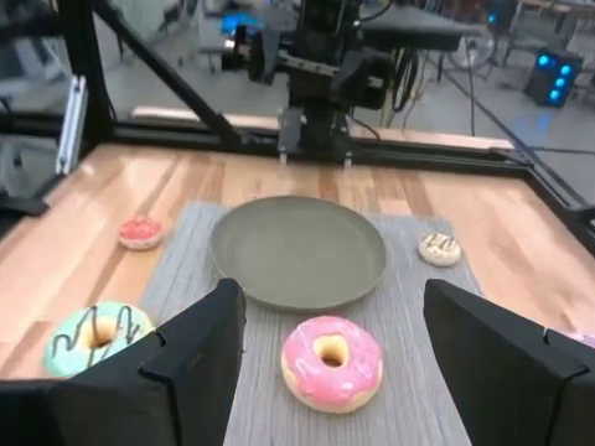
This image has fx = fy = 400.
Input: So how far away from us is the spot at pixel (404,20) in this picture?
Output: I'd estimate 118.5 cm.
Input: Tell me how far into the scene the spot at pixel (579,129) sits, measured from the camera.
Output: About 366.4 cm.
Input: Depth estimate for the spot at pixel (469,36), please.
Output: Maybe 115.7 cm.
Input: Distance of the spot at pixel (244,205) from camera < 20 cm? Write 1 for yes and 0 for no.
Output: 0
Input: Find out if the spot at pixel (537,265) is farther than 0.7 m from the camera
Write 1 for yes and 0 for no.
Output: 0
